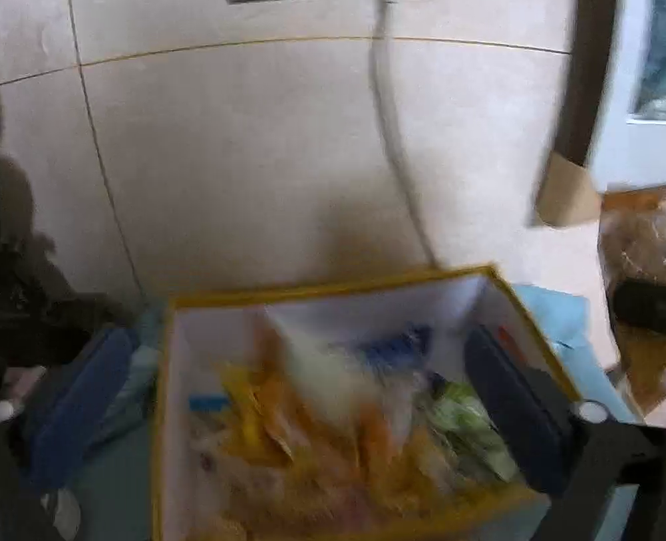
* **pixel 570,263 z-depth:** 22.3in.
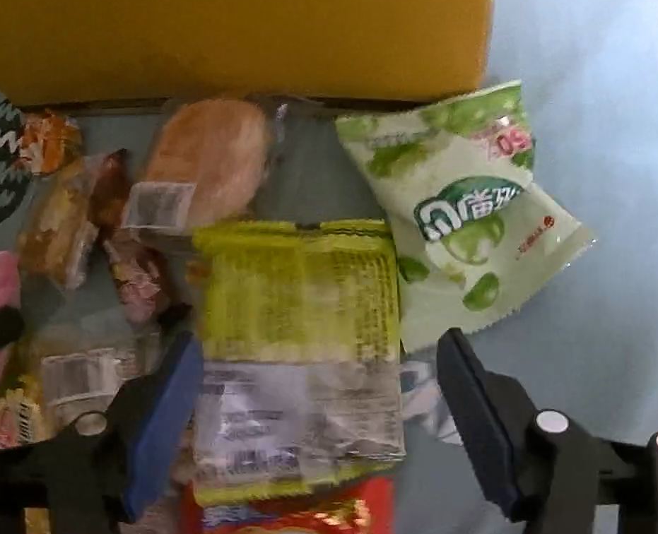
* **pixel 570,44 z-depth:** 8.0in.
